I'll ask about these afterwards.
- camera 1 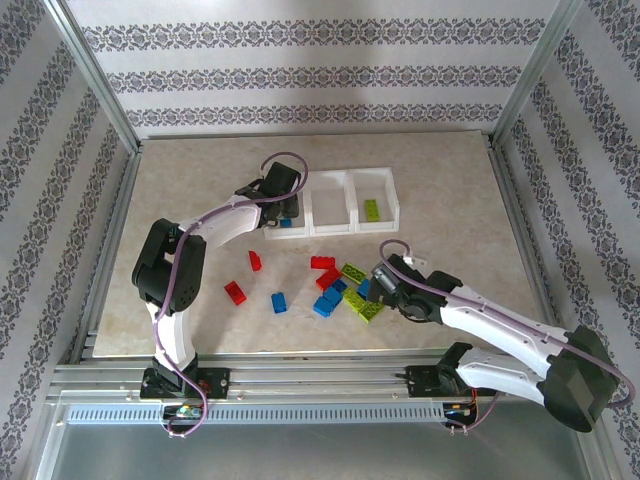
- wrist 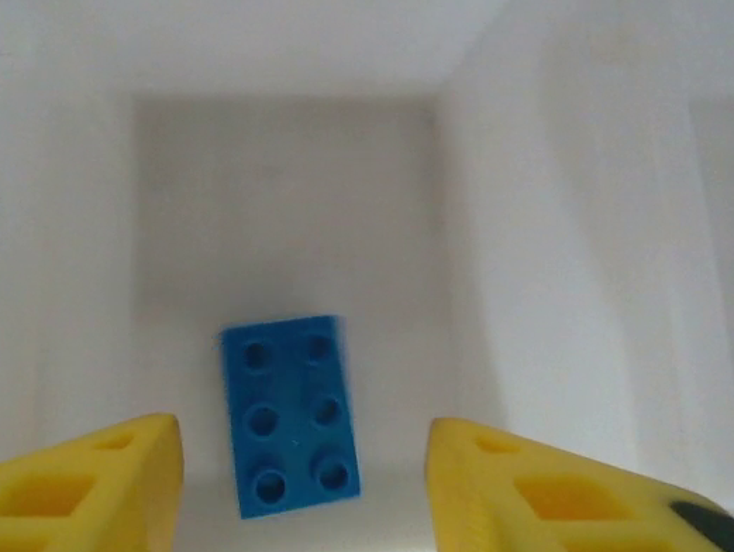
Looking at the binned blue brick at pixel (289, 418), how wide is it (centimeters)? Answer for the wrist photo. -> 3.1 cm
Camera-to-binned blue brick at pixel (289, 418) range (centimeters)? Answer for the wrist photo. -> 14.3 cm
